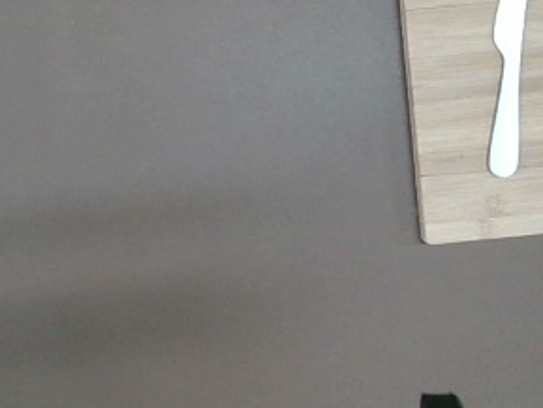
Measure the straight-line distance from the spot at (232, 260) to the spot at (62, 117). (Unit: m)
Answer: around 0.178 m
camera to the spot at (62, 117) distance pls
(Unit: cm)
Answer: around 57.6 cm
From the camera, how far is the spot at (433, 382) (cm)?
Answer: around 60.7 cm
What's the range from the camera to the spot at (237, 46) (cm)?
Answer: around 57.1 cm
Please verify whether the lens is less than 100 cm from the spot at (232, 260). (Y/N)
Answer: Y
